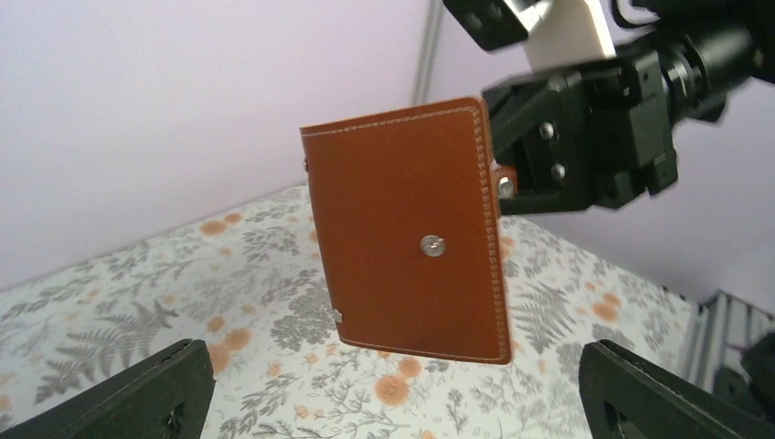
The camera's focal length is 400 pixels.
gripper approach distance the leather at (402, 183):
2.6 inches
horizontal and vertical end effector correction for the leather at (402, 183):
0.1 inches to the right, then 0.8 inches up
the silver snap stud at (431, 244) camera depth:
5.9 inches
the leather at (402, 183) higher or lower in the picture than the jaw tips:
Higher
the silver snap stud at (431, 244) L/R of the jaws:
Right
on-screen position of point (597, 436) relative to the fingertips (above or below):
Below
